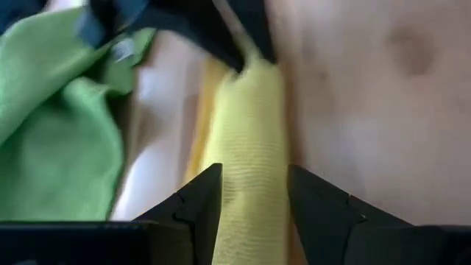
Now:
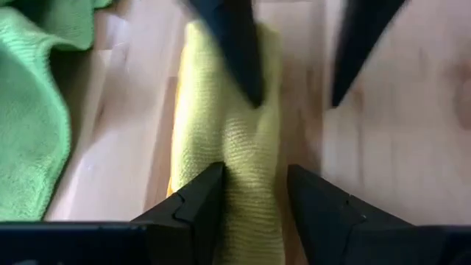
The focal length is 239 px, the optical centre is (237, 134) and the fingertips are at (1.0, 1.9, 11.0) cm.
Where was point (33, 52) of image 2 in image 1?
[95, 100]
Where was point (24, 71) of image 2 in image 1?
[90, 112]
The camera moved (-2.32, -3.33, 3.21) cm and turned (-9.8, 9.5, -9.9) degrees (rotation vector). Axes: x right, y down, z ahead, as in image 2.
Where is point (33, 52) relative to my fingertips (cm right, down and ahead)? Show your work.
Same point in image 1: (95, 100)
Lens distortion: small
Corrected for the turn = (95, 100) rotated by (9.8, -9.5, 9.9) degrees = (39, 17)
Parallax in y = 17 - 52 = -35 px
Pixels from centre = 17 - 134 = -117 px
Depth = (focal length * move down - pixels from centre * move ahead) / parallax = (239 * (-3.33) - (-117) * 3.21) / (-35) = (-795.87 - (-375.57)) / (-35) = -420.3 / (-35) = 12.0 cm
Right of the camera: about -10.4 cm
Down from the camera: about -4.2 cm
Offset = (right, down, depth) - fingertips = (-10.4, -4.2, 12.0) - (1.0, 1.9, 11.0) = (-11.4, -6.1, 1.0) cm
Would the fingertips close on that exact spot? no
